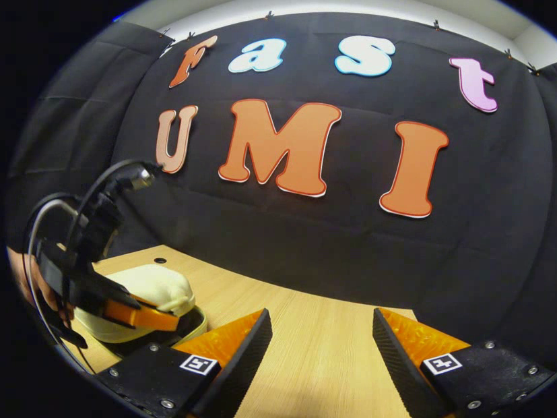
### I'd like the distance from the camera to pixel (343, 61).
50 cm

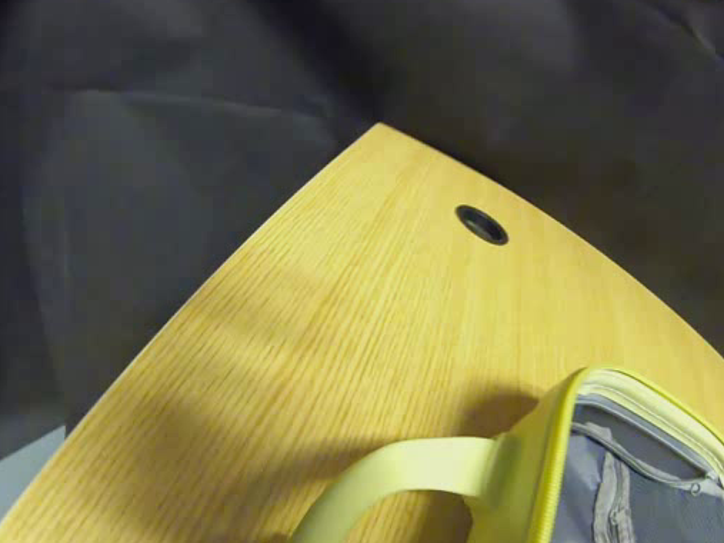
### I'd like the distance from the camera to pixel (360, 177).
43 cm

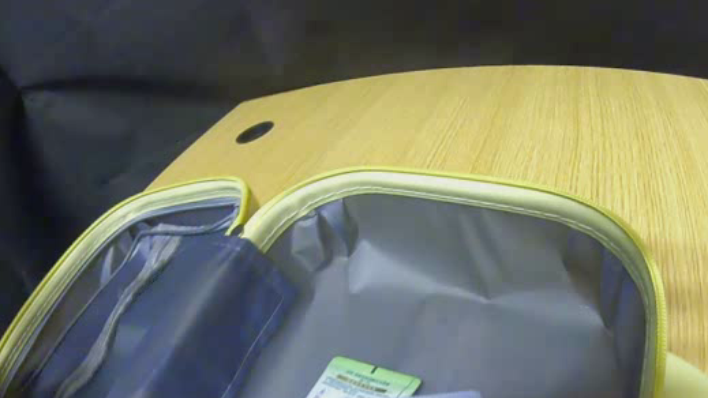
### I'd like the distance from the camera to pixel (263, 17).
50 cm

